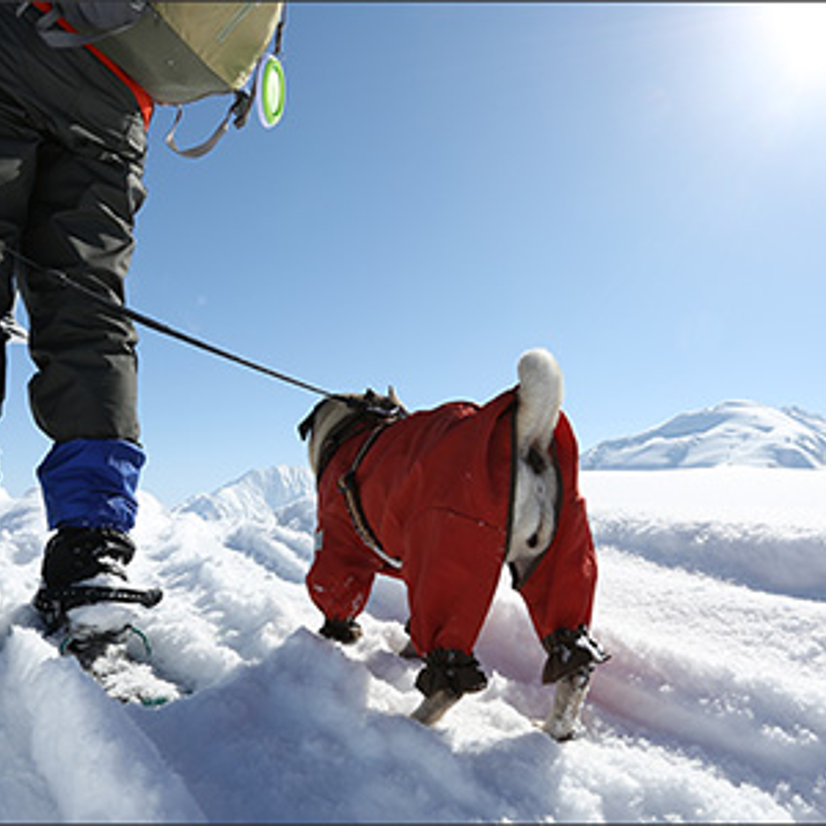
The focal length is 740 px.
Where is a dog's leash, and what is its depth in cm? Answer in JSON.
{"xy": [150, 320], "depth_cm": 124.6}
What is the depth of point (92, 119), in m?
1.229
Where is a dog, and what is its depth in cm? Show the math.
Position in the image: (458, 530)
Edges: (367, 392), (579, 719)
Span in pixels = sqrt((579 - 367)**2 + (719 - 392)**2) = 390 px
Real span ~ 56.3 cm
Depth = focal length * real span / span in pixels = 740 * 56.3 / 390 = 106.8 cm
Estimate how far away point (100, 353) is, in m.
1.204
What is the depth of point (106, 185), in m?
1.273
